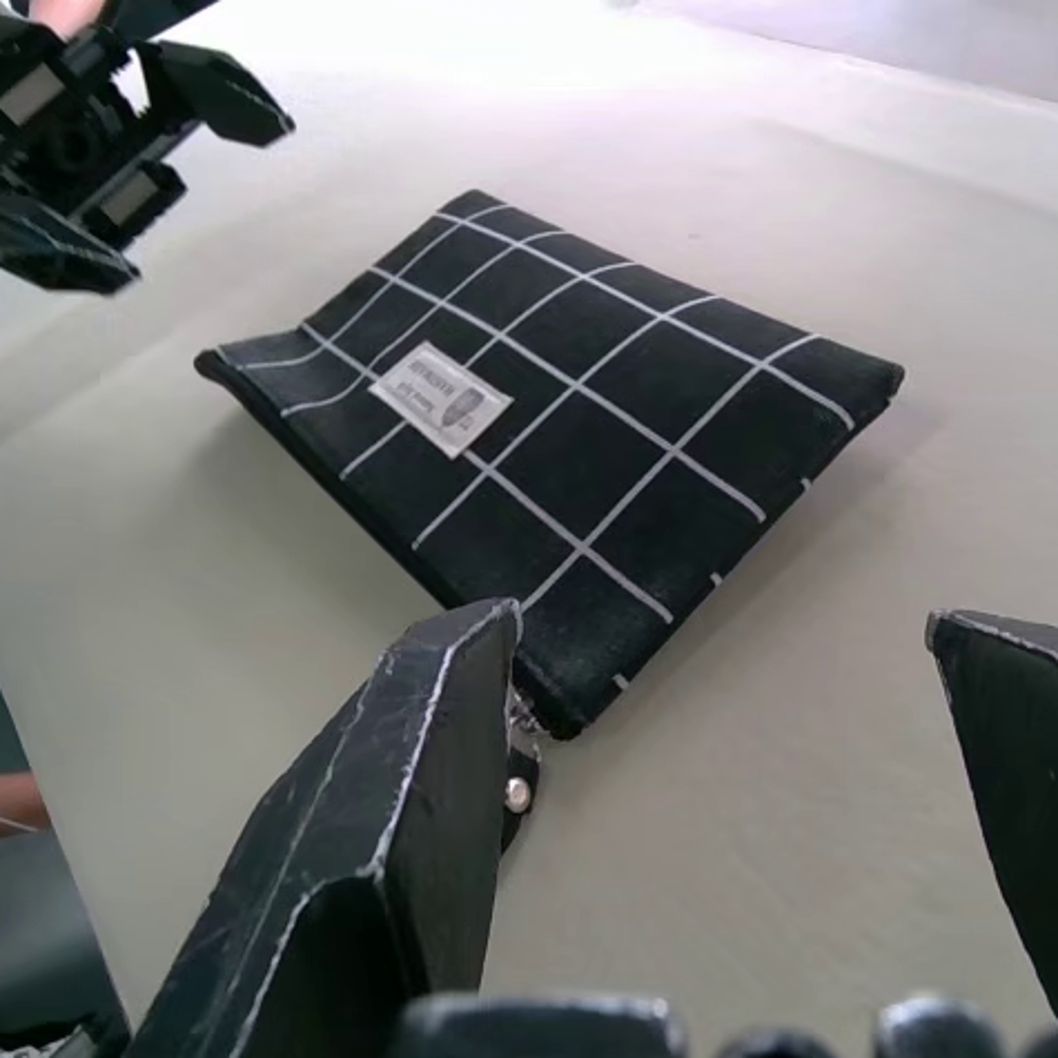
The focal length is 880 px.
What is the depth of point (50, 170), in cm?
25.6
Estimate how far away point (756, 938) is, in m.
0.172
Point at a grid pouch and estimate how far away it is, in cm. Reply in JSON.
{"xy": [564, 433], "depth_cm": 25.3}
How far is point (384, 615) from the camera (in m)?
0.249
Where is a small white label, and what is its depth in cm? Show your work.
Location: (426, 388)
Opposite edges: (415, 426), (464, 368)
Span in pixels = √((464 - 415)² + (426 - 368)²) = 76 px
Real span ≈ 2.5 cm
Depth = focal length · real span / span in pixels = 880 · 2.5 / 76 = 28.9 cm
